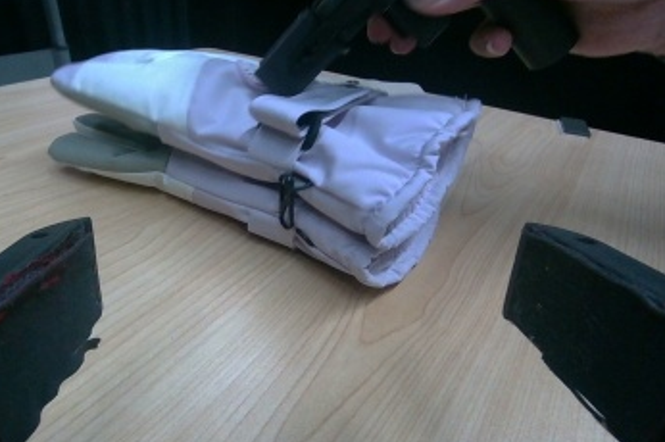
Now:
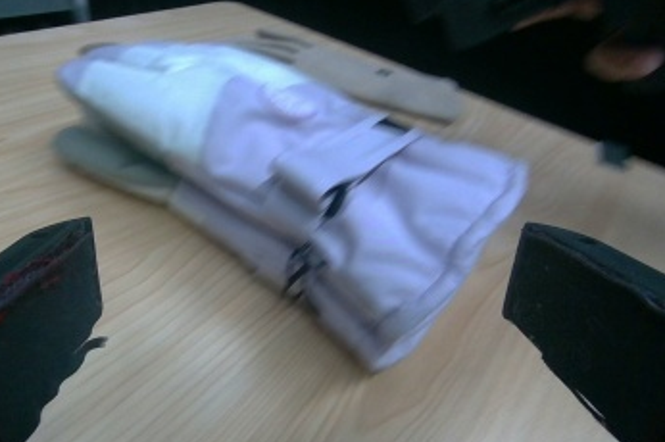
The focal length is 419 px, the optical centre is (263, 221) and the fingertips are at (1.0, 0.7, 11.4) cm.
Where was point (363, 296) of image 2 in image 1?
[345, 198]
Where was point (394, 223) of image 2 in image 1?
[366, 145]
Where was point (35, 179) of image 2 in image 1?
[34, 183]
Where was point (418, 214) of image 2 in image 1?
[386, 137]
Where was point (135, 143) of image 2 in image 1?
[127, 121]
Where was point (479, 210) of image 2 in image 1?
[439, 125]
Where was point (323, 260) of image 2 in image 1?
[306, 181]
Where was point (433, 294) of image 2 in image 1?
[409, 187]
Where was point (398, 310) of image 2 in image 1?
[380, 202]
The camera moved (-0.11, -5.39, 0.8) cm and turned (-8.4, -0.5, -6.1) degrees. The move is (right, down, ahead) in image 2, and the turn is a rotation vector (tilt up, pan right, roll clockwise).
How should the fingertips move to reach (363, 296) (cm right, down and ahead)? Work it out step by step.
Same point in image 1: (345, 198)
Lens distortion: small
With the camera's turn undone = (345, 198) rotated by (8.4, 0.5, 6.1) degrees = (356, 145)
Shift in y = 145 - 296 = -151 px
Pixels from centre = 145 - 221 = -76 px
Depth = (focal length · move down - pixels from centre · move ahead) / shift = (419 · (-5.39) - (-76) · 0.8) / (-151) = (-2258.41 - (-60.8)) / (-151) = -2197.61 / (-151) = 14.6 cm
Right of the camera = (x - centre x) · depth / focal length = (363 - 263) · 14.6 / 419 = 3.5 cm
Down from the camera = (y - centre y) · depth / focal length = (296 - 221) · 14.6 / 419 = 2.6 cm
From the fingertips = (right, down, depth) - fingertips = (3.5, 2.6, 14.6) - (1.0, 0.7, 11.4) = (2.5, 1.9, 3.2) cm
Between the fingers? no
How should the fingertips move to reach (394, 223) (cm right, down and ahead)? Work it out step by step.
Same point in image 1: (366, 145)
Lens distortion: small
With the camera's turn undone = (366, 145) rotated by (8.4, 0.5, 6.1) degrees = (385, 91)
Shift in y = 91 - 223 = -132 px
Pixels from centre = 91 - 221 = -130 px
Depth = (focal length · move down - pixels from centre · move ahead) / shift = (419 · (-5.39) - (-130) · 0.8) / (-132) = (-2258.41 - (-104)) / (-132) = -2154.41 / (-132) = 16.3 cm
Right of the camera = (x - centre x) · depth / focal length = (394 - 263) · 16.3 / 419 = 5.1 cm
Down from the camera = (y - centre y) · depth / focal length = (223 - 221) · 16.3 / 419 = 0.1 cm
From the fingertips = (right, down, depth) - fingertips = (5.1, 0.1, 16.3) - (1.0, 0.7, 11.4) = (4.1, -0.6, 4.9) cm
Between the fingers? no
